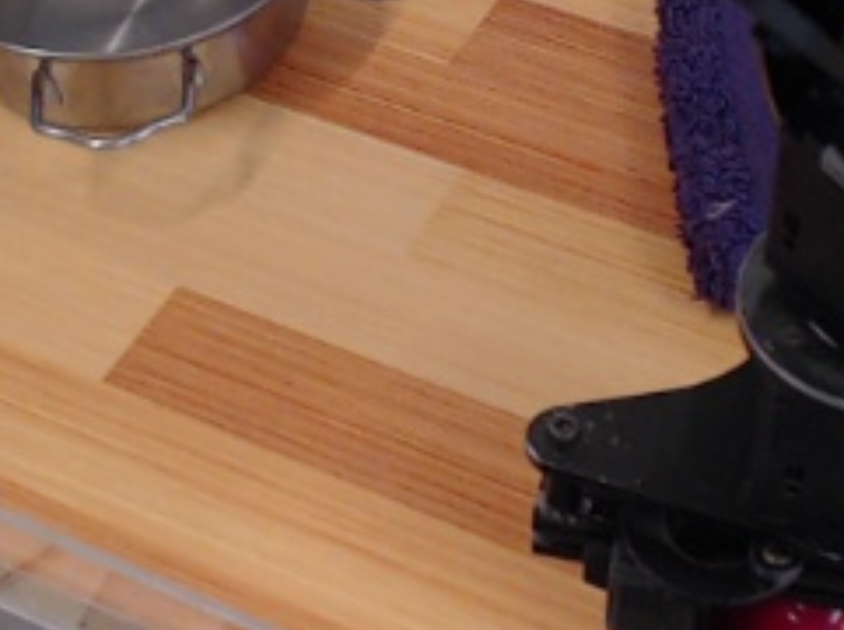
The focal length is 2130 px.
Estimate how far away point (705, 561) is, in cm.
35.2
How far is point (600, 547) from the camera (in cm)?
35.7
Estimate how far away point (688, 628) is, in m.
0.35
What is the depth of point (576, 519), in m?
0.36
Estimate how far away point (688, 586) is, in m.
0.35
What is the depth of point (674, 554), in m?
0.35
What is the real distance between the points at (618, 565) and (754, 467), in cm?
2.8
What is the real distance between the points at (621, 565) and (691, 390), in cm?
3.1
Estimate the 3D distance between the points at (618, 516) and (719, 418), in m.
0.02
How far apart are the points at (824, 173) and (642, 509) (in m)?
0.09
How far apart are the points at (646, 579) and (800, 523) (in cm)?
3.0
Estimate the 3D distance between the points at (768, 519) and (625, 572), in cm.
2.8
